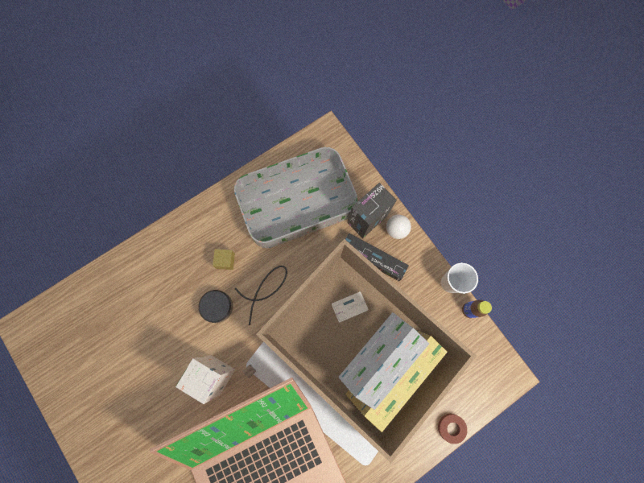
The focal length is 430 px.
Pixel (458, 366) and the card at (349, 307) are 311 millimetres apart.
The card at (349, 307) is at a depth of 1159 millimetres.
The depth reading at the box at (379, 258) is 1157 millimetres.
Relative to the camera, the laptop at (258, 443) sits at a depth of 1073 millimetres.
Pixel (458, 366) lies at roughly 994 millimetres from the camera.
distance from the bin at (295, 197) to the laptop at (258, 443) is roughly 647 millimetres
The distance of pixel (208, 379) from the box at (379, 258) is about 522 millimetres.
